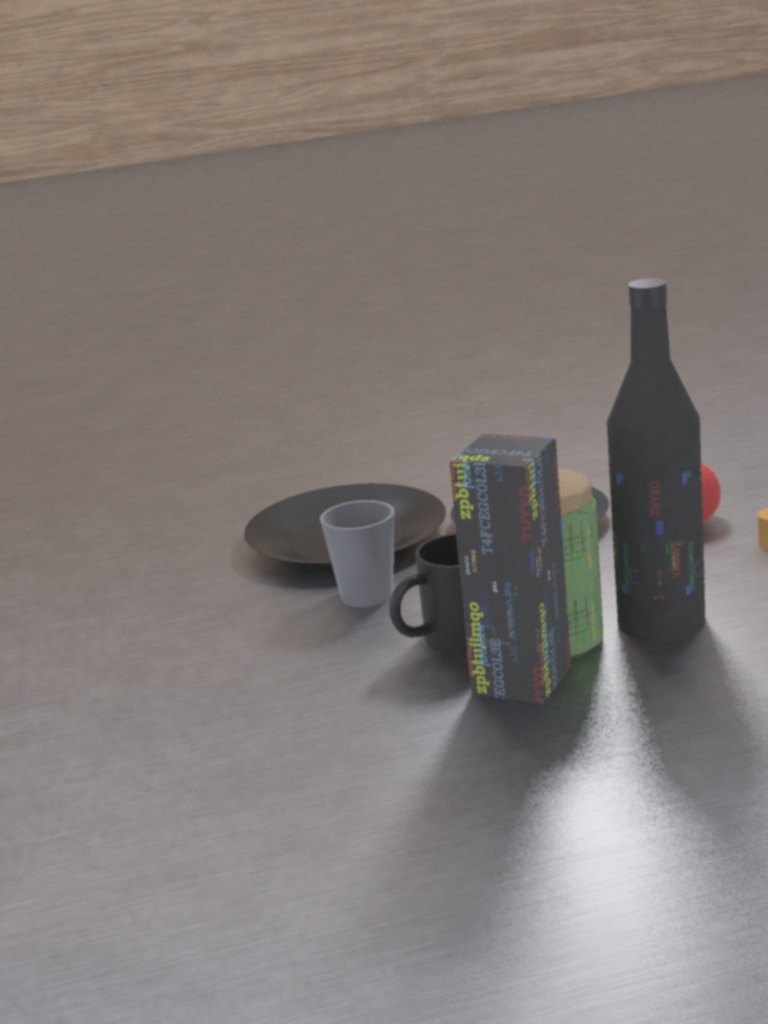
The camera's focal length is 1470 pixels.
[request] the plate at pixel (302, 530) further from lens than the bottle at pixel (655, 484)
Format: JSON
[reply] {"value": true}
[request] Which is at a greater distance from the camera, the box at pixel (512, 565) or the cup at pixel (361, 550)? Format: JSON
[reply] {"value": "cup"}
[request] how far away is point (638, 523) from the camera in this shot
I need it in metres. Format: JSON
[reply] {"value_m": 1.21}
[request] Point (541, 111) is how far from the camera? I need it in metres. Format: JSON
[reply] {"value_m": 4.49}
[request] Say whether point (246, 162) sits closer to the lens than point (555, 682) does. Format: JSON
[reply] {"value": false}
